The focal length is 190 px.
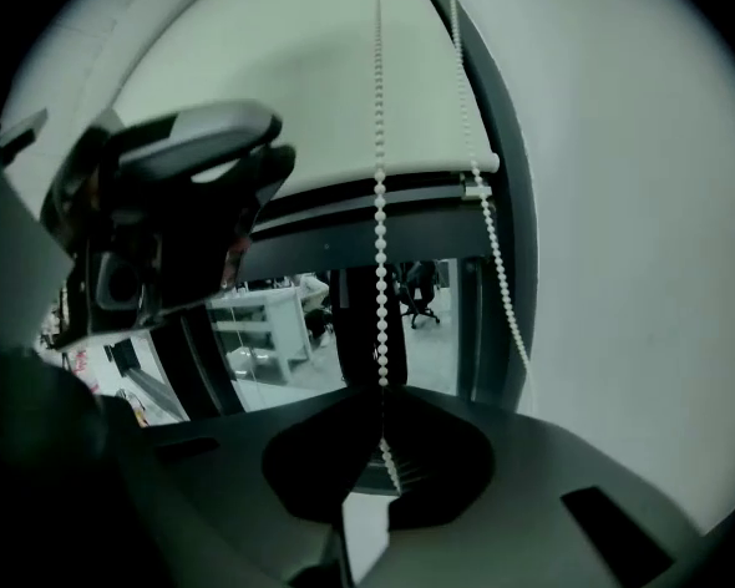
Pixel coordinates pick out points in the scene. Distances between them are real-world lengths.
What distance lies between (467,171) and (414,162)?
0.208 ft

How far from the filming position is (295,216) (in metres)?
0.243

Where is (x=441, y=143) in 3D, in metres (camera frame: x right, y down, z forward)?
(0.083, -0.176, 0.174)

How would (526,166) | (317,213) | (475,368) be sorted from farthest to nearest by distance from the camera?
(475,368), (317,213), (526,166)

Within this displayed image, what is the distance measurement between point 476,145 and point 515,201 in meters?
0.079

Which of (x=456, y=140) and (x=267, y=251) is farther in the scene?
(x=267, y=251)

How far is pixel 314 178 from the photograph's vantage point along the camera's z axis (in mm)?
221

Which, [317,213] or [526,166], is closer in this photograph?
[526,166]

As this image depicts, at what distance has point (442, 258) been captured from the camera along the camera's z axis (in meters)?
0.227

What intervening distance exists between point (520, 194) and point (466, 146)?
83mm

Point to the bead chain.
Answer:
[380,229]

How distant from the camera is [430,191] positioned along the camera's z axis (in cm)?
19.9

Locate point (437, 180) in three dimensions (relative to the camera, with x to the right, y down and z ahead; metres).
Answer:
(0.083, -0.137, 0.196)

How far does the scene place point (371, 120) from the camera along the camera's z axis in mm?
189

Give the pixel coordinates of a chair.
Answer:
(417, 292)

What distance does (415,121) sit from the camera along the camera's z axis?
175 mm

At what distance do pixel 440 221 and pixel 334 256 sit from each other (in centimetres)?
14.7

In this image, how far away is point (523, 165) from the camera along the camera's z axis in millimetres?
136

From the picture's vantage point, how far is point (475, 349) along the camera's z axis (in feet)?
1.156
